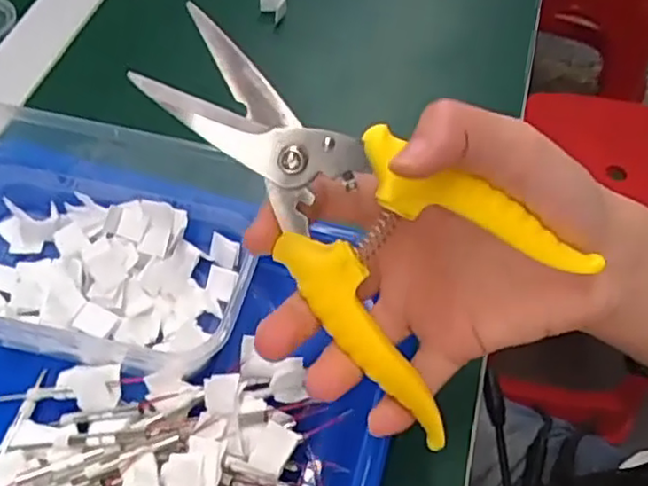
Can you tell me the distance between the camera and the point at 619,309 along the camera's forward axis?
0.272 metres

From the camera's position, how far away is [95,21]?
499 millimetres

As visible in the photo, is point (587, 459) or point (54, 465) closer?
point (54, 465)

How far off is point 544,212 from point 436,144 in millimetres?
54

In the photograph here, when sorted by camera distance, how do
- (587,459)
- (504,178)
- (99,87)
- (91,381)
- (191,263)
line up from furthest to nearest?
(99,87)
(587,459)
(191,263)
(91,381)
(504,178)

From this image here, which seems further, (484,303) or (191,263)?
(191,263)

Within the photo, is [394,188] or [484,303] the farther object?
[484,303]

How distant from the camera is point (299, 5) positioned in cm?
55.5

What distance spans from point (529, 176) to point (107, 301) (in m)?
0.199

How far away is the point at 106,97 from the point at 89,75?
0.019 metres

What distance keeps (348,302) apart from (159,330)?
11.6 cm

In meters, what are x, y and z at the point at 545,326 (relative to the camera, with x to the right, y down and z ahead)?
(0.088, 0.033, 0.265)

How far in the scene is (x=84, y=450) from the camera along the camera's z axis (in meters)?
0.273

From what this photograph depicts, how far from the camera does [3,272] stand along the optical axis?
34.1 cm

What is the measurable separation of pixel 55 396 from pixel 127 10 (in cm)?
30.9

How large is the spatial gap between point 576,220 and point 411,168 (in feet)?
0.235

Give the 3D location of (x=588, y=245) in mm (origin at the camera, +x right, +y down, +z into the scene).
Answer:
(98, 1, 250)

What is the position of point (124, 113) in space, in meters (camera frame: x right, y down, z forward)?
(-0.152, -0.099, 0.528)

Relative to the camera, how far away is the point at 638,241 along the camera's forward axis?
0.259 m

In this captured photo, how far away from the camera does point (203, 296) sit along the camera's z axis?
0.337 m

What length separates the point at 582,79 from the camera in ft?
5.076

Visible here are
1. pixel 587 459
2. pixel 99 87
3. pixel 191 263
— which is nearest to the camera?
pixel 191 263

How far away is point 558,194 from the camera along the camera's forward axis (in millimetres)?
243
